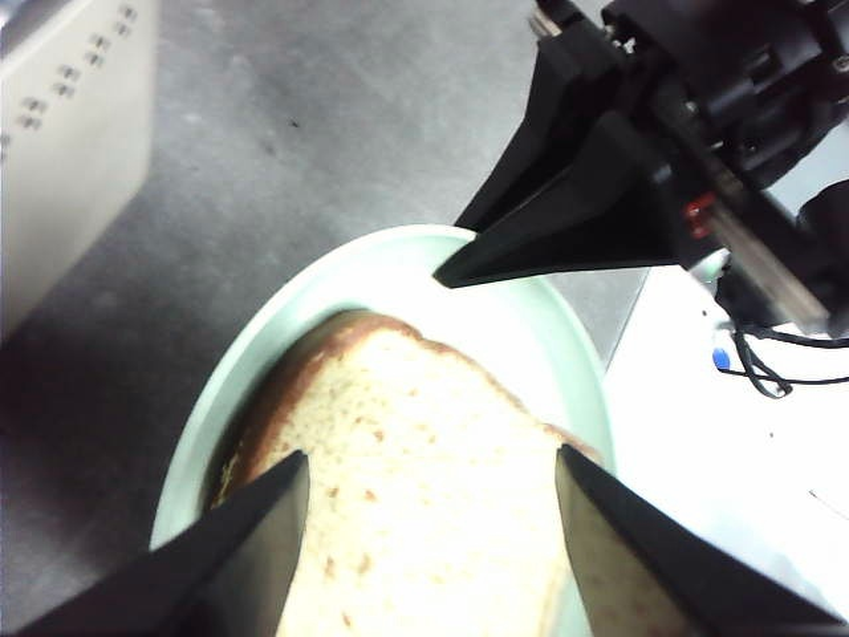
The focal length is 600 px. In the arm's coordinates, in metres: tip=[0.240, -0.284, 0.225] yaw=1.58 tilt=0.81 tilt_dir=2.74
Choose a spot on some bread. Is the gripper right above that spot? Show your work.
Bread: pixel (434, 531)
Going straight down, the gripper lands at: (365, 488)
Gap right in the image ≈ 0.023 m
Gap up in the image ≈ -0.011 m
Image right, in the arm's axes = (cos(yaw), sin(yaw)) = (cos(1.58), sin(1.58)) = (-0.009, 1.000)
Image up, in the arm's axes = (-sin(yaw), cos(yaw)) = (-1.000, -0.009)
Move = gap right * image right + gap up * image up = 0.023 * (-0.009, 1.000) + (-0.011) * (-1.000, -0.009) = (0.011, 0.023) m
Target = tip + move = (0.240, -0.284) + (0.011, 0.023) = (0.251, -0.261) m
Length of the move = sqrt(0.011^2 + 0.023^2) = 0.025 m
Lined up (within 0.02 m)? 0.025 >= 0.02, so no
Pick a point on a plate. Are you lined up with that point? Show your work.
Plate: pixel (518, 328)
Going straight down, the gripper lands at: (365, 488)
Gap right in the image ≈ 0.067 m
Gap up in the image ≈ 0.064 m
Image right, in the arm's axes = (cos(yaw), sin(yaw)) = (cos(1.58), sin(1.58)) = (-0.009, 1.000)
Image up, in the arm's axes = (-sin(yaw), cos(yaw)) = (-1.000, -0.009)
Move = gap right * image right + gap up * image up = 0.067 * (-0.009, 1.000) + 0.064 * (-1.000, -0.009) = (-0.065, 0.066) m
Target = tip + move = (0.240, -0.284) + (-0.065, 0.066) = (0.175, -0.218) m
Length of the move = sqrt((-0.065)^2 + 0.066^2) = 0.093 m
Lined up (within 0.02 m)? 0.093 >= 0.02, so no
